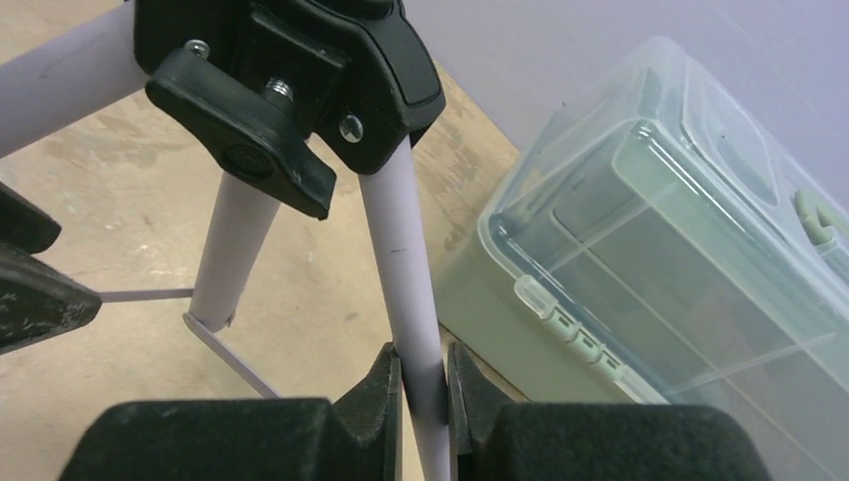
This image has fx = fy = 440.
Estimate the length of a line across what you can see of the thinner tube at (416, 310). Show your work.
Actual size ≈ 1.3 cm
Edge pixels: (388, 315), (435, 308)
Apparent size = √((435 - 388)² + (315 - 308)²) = 48 px
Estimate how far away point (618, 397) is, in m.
0.267
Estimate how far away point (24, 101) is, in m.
0.089
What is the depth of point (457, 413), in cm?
8.4
